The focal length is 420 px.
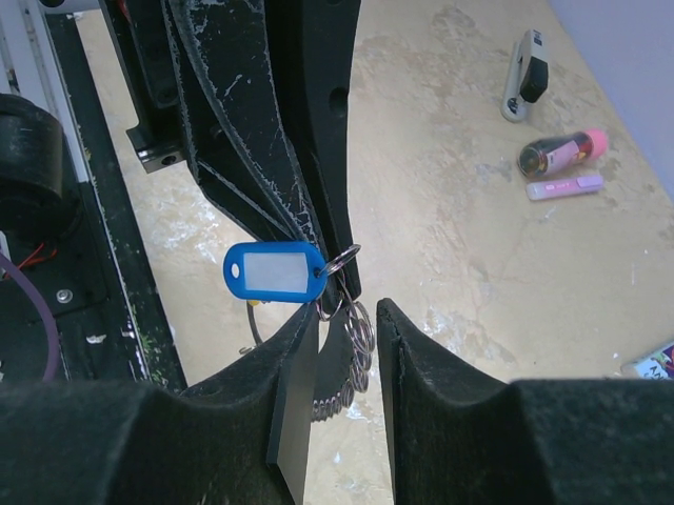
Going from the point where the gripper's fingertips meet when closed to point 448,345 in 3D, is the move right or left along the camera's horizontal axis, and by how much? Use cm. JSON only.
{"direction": "right", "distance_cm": 11.8}

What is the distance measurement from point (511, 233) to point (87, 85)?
54.2 centimetres

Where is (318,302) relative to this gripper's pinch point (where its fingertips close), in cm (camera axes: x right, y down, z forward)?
(-0.9, 0.2, 1.2)

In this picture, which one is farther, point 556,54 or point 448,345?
point 556,54

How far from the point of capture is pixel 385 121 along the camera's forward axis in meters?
0.54

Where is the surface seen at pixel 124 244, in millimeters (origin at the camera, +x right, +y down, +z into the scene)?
(-230, -14, 431)

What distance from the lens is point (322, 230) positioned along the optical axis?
155mm

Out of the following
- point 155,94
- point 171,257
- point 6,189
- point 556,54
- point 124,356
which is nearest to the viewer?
point 155,94

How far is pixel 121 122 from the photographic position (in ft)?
1.54

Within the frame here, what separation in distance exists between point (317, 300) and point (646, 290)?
57.2cm

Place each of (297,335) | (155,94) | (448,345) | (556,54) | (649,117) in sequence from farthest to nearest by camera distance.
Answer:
1. (556,54)
2. (649,117)
3. (448,345)
4. (155,94)
5. (297,335)

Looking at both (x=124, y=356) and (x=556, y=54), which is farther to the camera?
(x=556, y=54)

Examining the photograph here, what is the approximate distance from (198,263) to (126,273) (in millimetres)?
71

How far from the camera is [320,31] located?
11.6 cm

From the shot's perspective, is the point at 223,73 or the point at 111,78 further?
the point at 111,78

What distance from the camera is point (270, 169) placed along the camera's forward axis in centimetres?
13.1

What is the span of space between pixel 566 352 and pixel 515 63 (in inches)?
16.69

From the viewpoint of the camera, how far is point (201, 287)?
1.403 feet

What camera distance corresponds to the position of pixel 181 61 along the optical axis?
0.372 ft

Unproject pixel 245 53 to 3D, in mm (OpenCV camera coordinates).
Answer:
(-26, -54, 108)

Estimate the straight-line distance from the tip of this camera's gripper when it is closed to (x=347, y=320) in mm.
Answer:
20

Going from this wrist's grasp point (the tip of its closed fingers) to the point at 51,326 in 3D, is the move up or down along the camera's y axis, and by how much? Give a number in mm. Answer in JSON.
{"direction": "down", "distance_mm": 39}

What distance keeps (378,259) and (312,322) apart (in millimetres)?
355

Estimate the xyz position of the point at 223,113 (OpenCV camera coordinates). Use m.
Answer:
(-0.033, -0.040, 0.115)

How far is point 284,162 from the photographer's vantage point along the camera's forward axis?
133mm

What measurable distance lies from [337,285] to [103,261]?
13.67 inches

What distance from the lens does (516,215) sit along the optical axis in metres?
0.54
